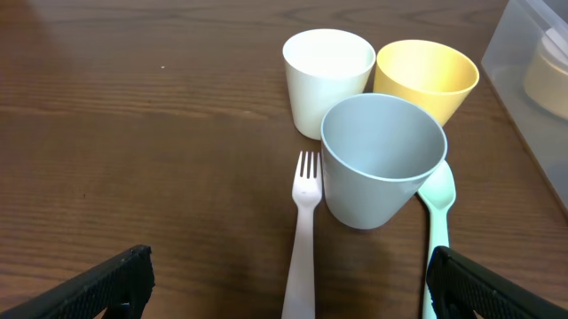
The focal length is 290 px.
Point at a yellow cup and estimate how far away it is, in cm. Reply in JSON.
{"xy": [427, 73], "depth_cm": 25.8}
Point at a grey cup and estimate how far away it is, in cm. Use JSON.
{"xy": [383, 137], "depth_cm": 21.9}
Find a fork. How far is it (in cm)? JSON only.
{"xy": [308, 198], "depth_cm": 24.2}
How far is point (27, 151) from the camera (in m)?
0.285
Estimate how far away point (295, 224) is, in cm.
23.2
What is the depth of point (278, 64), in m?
0.377
